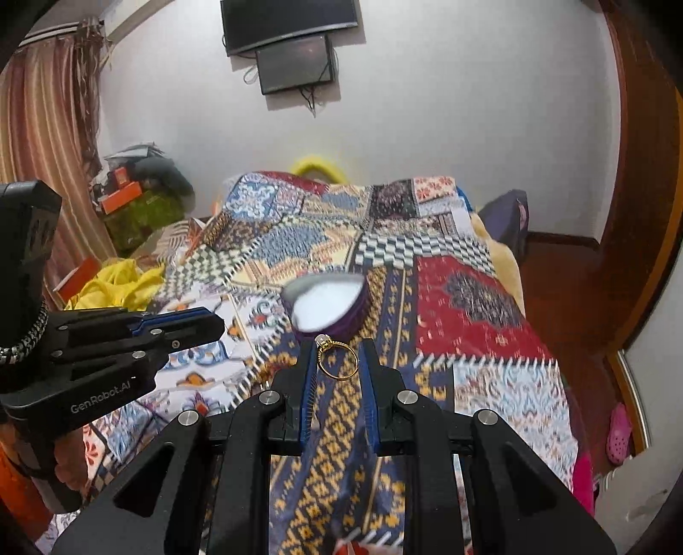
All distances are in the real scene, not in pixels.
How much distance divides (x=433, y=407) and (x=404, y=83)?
1.470 m

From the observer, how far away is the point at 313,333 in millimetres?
243

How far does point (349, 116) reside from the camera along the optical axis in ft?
3.956

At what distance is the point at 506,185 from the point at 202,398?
1689 millimetres

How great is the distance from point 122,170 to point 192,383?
1.621 metres

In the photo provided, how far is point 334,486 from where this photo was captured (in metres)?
0.145

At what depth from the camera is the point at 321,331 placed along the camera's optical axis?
24.3 centimetres

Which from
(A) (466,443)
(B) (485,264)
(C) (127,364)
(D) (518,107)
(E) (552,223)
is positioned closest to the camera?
(A) (466,443)

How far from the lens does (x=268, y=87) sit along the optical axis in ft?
3.561

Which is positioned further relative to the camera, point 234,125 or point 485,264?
point 234,125

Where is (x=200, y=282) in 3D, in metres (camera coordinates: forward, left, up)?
(0.364, 0.199, 0.000)

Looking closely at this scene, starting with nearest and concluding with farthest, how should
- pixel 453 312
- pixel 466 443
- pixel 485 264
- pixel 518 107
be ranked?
pixel 466 443 < pixel 453 312 < pixel 485 264 < pixel 518 107

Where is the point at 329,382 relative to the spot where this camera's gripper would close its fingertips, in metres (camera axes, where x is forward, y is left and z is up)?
(0.095, 0.004, -0.053)

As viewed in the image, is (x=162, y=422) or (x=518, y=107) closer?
(x=162, y=422)

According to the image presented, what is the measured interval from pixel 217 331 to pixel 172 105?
189.4cm

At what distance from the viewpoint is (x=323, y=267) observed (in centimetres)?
37.4

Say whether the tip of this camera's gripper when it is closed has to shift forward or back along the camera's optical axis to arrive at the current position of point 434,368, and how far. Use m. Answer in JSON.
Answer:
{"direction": "forward", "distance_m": 0.081}

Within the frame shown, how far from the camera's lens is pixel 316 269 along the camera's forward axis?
37.3 centimetres

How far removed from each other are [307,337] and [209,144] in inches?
65.40

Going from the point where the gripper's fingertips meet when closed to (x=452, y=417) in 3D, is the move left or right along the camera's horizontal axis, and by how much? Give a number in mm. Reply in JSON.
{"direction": "right", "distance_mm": 37}

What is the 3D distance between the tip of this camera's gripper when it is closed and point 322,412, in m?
0.101

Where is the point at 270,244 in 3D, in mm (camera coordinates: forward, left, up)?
(443, 107, 65)

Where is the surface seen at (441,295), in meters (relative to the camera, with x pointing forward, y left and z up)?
(0.287, -0.126, -0.015)

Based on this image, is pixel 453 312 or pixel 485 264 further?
pixel 485 264

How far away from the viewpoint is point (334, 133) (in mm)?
1279

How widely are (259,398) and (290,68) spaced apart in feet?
4.851

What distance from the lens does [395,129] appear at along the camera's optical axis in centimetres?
120.3
